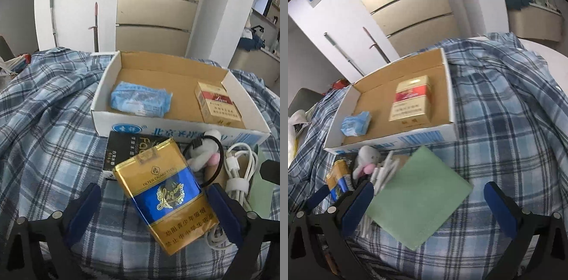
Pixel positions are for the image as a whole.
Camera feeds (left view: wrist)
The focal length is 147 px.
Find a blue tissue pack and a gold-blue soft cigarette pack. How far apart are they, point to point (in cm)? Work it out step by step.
Blue tissue pack: at (140, 99), depth ≈ 18.3 cm
Gold-blue soft cigarette pack: at (169, 193), depth ≈ 10.8 cm
Offset across the image ≈ 9.8 cm
Depth offset = 18.3 − 10.8 = 7.5 cm
Total distance = √(offset across the image² + depth offset²) = √(9.8² + 7.5²) = 12.3 cm
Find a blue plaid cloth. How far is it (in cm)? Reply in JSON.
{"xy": [35, 116], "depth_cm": 14.8}
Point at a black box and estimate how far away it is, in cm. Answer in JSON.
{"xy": [126, 150], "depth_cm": 13.6}
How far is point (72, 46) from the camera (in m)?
1.11
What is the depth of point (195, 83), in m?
0.27
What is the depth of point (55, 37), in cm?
94.7
